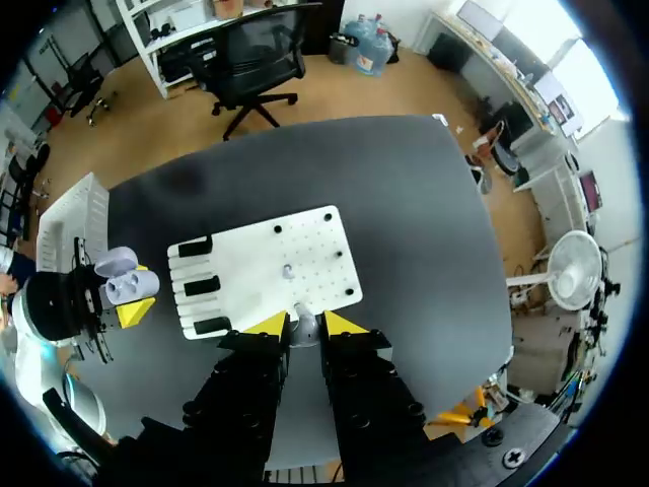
estimated depth of the point at (375,220) (mm): 355
spatial distance the point at (375,220) to the point at (295,411) (mm): 360
camera proximity the point at (295,411) vs the point at (474,345): point at (295,411)
lens-to-point at (265,202) distance (mm): 347
the point at (337,259) camera distance (mm): 330
the point at (153,106) ↔ the point at (337,259) distance (mm): 2133
the point at (474,345)–the point at (265,202) distance (mm): 512
proximity winner the point at (408,352) vs the point at (153,106): point at (408,352)
